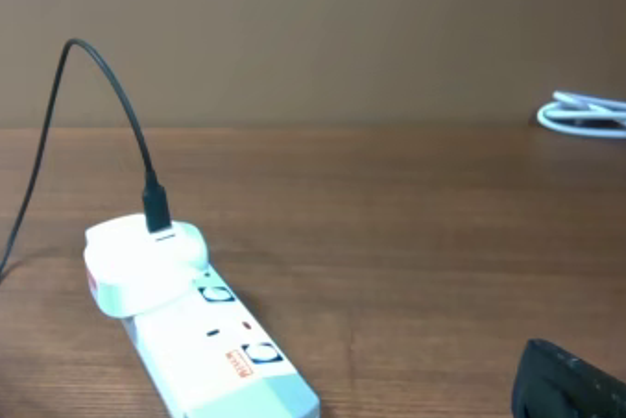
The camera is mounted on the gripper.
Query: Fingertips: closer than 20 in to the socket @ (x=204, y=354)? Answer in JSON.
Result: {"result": true}
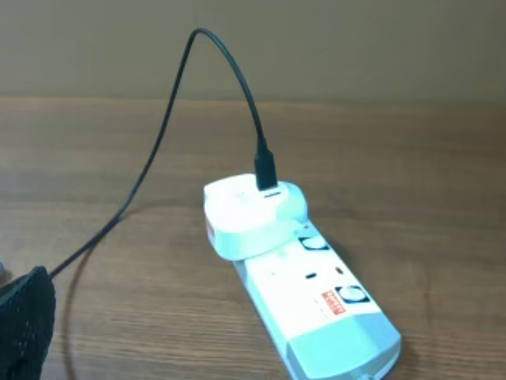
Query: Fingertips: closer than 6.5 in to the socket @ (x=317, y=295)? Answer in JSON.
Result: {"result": false}
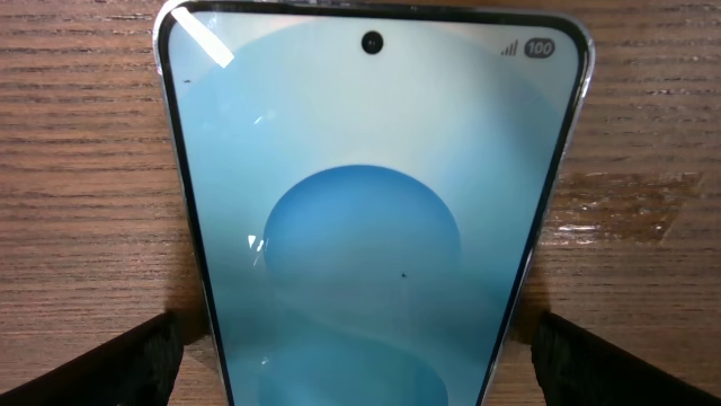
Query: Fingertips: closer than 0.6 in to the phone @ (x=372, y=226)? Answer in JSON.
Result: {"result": false}
